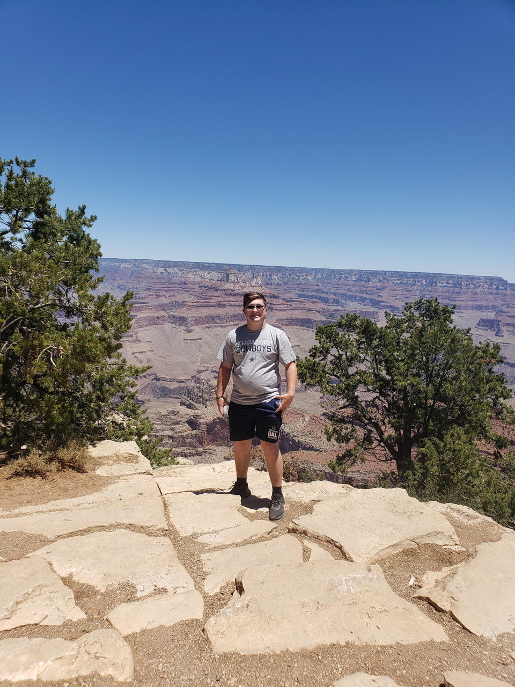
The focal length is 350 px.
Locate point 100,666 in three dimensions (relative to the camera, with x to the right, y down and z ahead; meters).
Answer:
(-0.77, 1.57, 1.71)

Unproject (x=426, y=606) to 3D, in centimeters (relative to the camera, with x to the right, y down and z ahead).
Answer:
(114, 177, 237)

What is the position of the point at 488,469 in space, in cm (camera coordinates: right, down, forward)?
(775, 422, 1182)

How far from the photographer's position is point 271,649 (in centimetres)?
191

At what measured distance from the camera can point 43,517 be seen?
3346 millimetres

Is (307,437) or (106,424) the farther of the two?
(307,437)

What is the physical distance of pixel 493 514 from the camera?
8.23m

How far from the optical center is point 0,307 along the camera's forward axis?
14.1ft

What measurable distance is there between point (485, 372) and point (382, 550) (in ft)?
40.6

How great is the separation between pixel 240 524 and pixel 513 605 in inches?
88.9

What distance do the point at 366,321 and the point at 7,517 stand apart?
13335 millimetres

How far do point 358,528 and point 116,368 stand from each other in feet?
23.9

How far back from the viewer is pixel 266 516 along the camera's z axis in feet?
12.5

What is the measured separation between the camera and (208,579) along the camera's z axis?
2639 millimetres

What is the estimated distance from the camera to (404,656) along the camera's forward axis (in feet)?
6.24

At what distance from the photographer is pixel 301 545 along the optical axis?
313 cm

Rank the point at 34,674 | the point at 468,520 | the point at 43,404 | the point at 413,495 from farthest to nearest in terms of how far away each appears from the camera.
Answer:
the point at 413,495, the point at 43,404, the point at 468,520, the point at 34,674

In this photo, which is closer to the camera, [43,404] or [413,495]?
[43,404]

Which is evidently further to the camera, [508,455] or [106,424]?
[508,455]

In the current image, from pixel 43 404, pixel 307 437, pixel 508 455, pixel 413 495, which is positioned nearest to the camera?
pixel 43 404

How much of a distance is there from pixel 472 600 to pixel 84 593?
8.50ft

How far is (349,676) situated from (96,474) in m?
3.84

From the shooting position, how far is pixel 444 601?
237 cm
